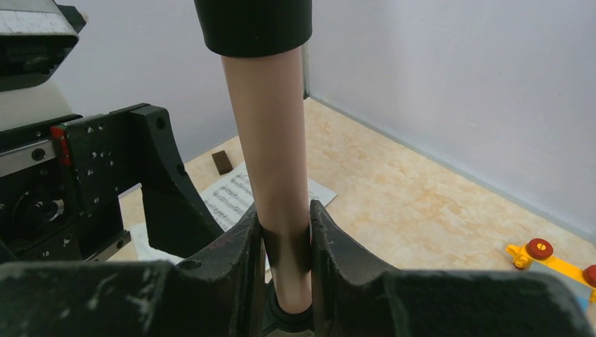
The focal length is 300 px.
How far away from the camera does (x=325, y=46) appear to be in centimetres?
74.5

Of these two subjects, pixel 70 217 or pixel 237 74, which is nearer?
pixel 237 74

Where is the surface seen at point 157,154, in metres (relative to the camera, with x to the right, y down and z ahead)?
(-0.085, -0.009, 0.183)

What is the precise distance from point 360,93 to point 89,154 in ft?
2.144

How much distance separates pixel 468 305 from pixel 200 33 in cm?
68.0

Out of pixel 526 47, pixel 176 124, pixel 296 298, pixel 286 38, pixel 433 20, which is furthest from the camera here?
pixel 176 124

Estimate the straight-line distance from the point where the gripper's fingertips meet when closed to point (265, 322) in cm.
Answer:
5.8

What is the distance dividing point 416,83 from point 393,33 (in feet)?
0.350

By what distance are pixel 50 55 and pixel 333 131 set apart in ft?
2.022

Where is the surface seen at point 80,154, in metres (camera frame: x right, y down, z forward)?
(-0.111, -0.008, 0.154)

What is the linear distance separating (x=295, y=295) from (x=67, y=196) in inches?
5.20

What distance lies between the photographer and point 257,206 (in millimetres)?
105

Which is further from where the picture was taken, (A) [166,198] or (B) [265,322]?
(A) [166,198]

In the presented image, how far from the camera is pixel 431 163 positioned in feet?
2.026

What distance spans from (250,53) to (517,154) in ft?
1.973

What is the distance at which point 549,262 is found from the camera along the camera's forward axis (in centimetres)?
40.0

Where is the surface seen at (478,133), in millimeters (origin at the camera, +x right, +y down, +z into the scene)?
(334, -69, 557)

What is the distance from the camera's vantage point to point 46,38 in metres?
0.123

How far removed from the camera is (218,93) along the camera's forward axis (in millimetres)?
704

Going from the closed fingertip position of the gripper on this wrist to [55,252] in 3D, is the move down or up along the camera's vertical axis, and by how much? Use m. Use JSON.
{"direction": "down", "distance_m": 0.022}

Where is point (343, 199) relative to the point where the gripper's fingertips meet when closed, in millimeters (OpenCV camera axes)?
(87, 34, 414)

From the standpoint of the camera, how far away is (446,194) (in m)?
0.556

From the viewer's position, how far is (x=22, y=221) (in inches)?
5.68

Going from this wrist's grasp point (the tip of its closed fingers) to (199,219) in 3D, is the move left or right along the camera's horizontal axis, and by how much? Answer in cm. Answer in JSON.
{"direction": "left", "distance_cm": 5.9}

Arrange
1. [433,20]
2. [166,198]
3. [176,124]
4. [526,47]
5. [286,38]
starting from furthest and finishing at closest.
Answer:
[176,124]
[433,20]
[526,47]
[166,198]
[286,38]

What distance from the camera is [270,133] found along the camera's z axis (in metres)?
0.083

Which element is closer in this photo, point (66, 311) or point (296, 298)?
point (66, 311)
